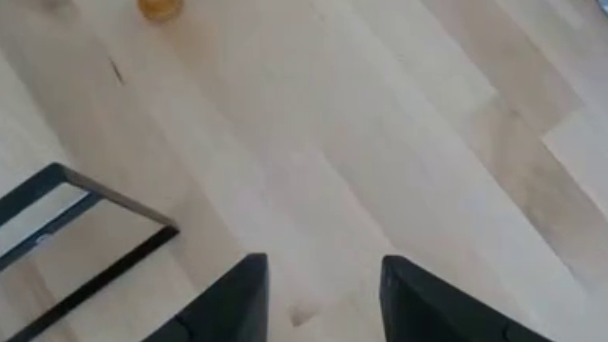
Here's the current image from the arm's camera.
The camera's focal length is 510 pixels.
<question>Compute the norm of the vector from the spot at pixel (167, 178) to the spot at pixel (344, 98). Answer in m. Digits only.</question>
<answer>0.155</answer>
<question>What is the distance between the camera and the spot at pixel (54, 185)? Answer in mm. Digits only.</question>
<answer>217</answer>
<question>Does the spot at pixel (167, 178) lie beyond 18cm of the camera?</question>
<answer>yes</answer>
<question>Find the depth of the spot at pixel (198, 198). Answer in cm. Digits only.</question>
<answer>39.6</answer>
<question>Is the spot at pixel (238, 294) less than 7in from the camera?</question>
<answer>yes</answer>
